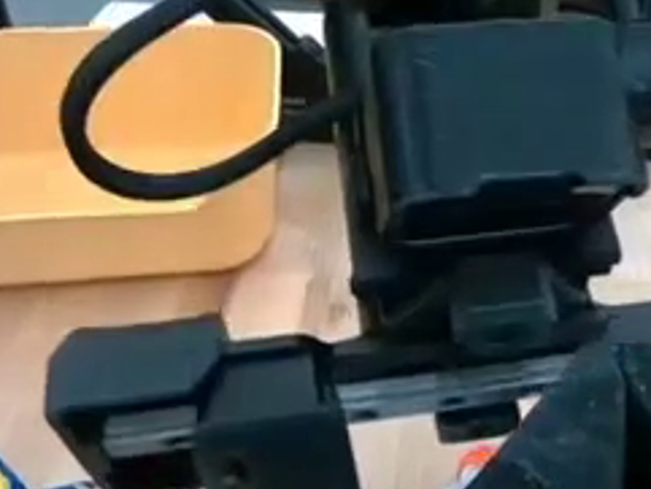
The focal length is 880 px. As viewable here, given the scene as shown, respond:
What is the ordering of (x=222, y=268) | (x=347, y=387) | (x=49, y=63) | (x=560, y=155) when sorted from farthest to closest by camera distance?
(x=49, y=63), (x=222, y=268), (x=347, y=387), (x=560, y=155)

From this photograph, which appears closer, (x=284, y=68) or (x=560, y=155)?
(x=560, y=155)

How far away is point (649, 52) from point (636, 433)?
9.7 cm

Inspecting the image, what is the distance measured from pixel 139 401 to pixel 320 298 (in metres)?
0.28

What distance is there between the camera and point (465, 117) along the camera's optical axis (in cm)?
15.5

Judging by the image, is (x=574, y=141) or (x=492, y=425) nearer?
(x=574, y=141)

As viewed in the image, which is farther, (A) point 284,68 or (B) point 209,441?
(A) point 284,68

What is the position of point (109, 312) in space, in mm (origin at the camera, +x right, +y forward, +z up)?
(-101, 460, -33)

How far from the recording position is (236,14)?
53.4 centimetres

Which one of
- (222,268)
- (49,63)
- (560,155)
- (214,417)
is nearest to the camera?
(560,155)

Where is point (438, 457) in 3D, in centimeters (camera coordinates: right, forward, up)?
(4.9, 37.1, -9.1)

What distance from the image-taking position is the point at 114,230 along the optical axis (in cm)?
44.2

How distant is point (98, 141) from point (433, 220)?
0.42m

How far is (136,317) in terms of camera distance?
0.46 meters

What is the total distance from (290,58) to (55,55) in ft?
0.42

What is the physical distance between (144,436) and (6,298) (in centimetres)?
31.7

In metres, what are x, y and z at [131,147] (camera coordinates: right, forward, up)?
(-0.110, 0.550, 0.057)

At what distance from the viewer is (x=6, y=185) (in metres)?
0.54

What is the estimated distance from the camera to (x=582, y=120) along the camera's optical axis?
15.3 centimetres

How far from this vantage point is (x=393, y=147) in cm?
15.8

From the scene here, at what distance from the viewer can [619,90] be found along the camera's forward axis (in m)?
0.15

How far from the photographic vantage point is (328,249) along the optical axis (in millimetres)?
484

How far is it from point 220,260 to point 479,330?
11.46 inches
